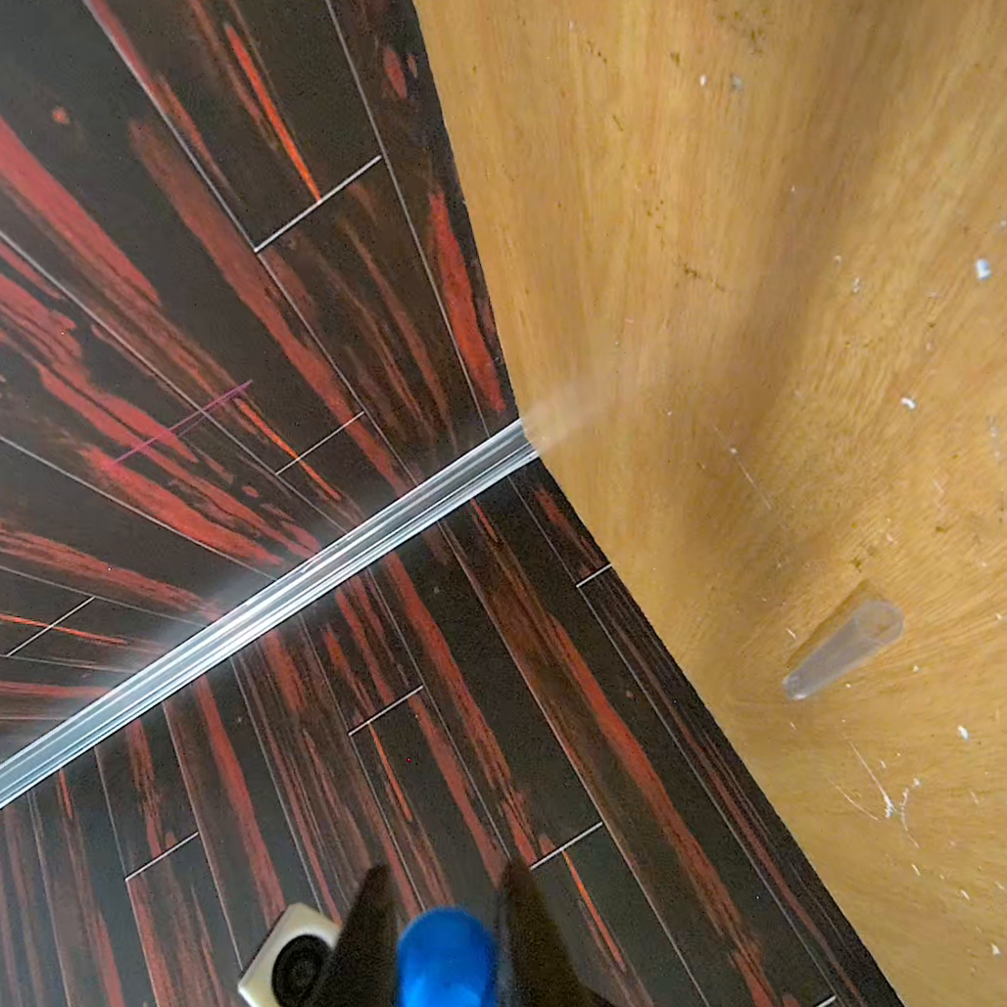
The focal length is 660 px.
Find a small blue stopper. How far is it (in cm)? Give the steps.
Position in the image: (444, 943)
Edges: (398, 1004), (497, 1002)
Size in the image = √((497 - 398)² + (1004 - 1002)²) = 99 px
Actual size ≈ 1.1 cm
Distance from the camera = focal length × actual size / size in the image = 660 × 1.1 / 99 = 7.3 cm
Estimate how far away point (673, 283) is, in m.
0.260
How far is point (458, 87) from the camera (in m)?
0.363
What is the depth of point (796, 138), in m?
0.162
